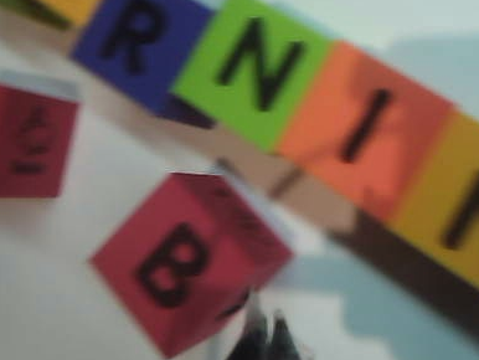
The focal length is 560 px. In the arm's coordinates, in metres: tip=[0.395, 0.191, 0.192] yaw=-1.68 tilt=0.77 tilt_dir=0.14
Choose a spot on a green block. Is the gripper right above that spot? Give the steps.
Green block: at (248, 72)
Spot straight below the gripper: (390, 267)
Gap right in the picture: about -0.048 m
Gap up in the picture: about 0.076 m
Picture right, in the arm's axes = (cos(yaw), sin(yaw)) = (cos(-1.68), sin(-1.68)) = (-0.109, -0.994)
Picture up, in the arm's axes = (-sin(yaw), cos(yaw)) = (0.994, -0.109)
Move = gap right * picture right + gap up * picture up = -0.048 * (-0.109, -0.994) + 0.076 * (0.994, -0.109) = (0.081, 0.039) m
New position = tip + move = (0.395, 0.191) + (0.081, 0.039) = (0.476, 0.230) m
Length of the move = sqrt(0.081^2 + 0.039^2) = 0.090 m
Lined up (within 0.02 m)? 0.090 >= 0.02, so no
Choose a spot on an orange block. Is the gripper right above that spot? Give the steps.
Orange block: at (361, 133)
Spot straight below the gripper: (390, 267)
Gap right in the picture: about -0.003 m
Gap up in the picture: about 0.051 m
Picture right, in the arm's axes = (cos(yaw), sin(yaw)) = (cos(-1.68), sin(-1.68)) = (-0.109, -0.994)
Picture up, in the arm's axes = (-sin(yaw), cos(yaw)) = (0.994, -0.109)
Move = gap right * picture right + gap up * picture up = -0.003 * (-0.109, -0.994) + 0.051 * (0.994, -0.109) = (0.051, -0.003) m
New position = tip + move = (0.395, 0.191) + (0.051, -0.003) = (0.446, 0.188) m
Length of the move = sqrt(0.051^2 + (-0.003)^2) = 0.051 m
Lined up (within 0.02 m)? 0.051 >= 0.02, so no
